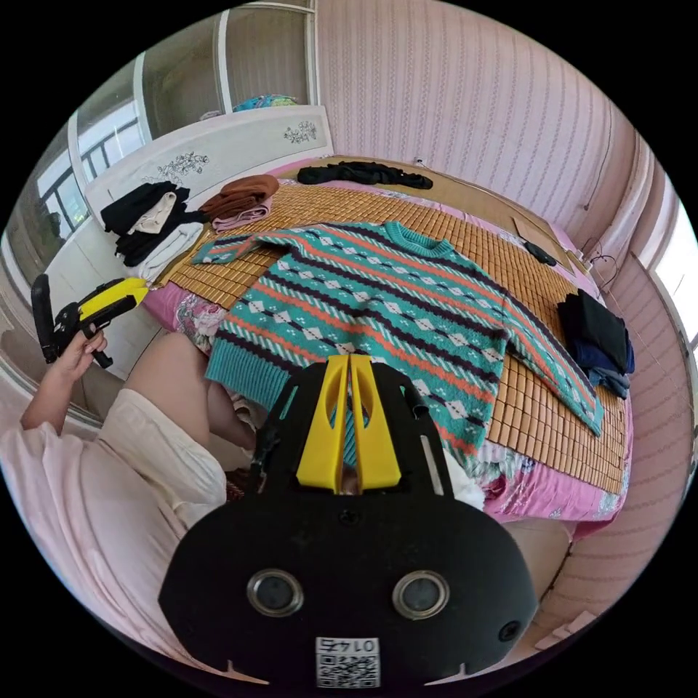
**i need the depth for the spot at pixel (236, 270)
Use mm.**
483

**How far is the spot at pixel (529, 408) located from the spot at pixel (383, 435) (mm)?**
423

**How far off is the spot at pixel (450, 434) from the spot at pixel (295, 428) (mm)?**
292

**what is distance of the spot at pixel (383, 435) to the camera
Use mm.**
71

